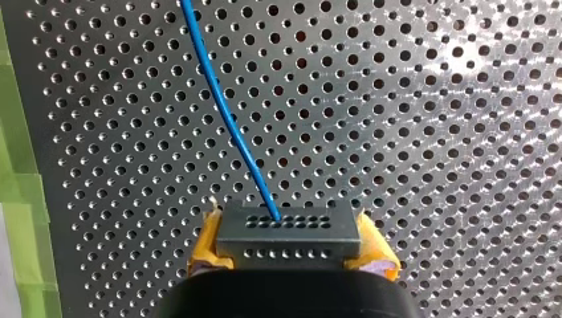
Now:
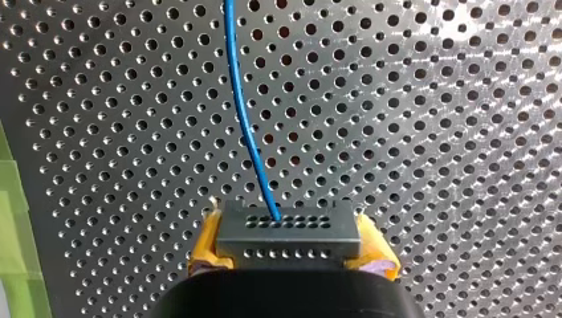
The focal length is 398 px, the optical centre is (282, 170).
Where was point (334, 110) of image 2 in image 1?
[347, 137]
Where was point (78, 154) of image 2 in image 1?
[101, 170]
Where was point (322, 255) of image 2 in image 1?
moved
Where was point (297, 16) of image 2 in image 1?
[315, 49]
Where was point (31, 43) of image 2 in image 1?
[64, 65]
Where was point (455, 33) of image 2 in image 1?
[463, 69]
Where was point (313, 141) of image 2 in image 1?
[326, 165]
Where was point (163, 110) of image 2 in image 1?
[185, 132]
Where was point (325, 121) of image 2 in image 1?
[337, 147]
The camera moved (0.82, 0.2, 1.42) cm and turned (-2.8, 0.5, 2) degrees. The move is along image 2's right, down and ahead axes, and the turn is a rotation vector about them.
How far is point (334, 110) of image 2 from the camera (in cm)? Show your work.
In image 1: (347, 137)
Lens distortion: small
With the camera's turn undone = (347, 137) rotated by (2.8, -0.5, -2) degrees = (342, 115)
Shift in x = 342 - 334 = 8 px, too small to triangulate
Estimated depth ≈ 31.5 cm
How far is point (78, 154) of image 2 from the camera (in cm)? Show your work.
In image 1: (101, 170)
Lens distortion: small
With the camera's turn undone = (101, 170) rotated by (2.8, -0.5, -2) degrees = (96, 157)
Shift in x = 96 - 78 = 18 px
Pixels from centre = 96 - 282 = -186 px
Depth = (focal length · move right - pixels from centre · move ahead) / shift = (398 · 0.82 - (-186) · 1.42) / 18 = (326.36 - (-264.12)) / 18 = 590.48 / 18 = 32.8 cm
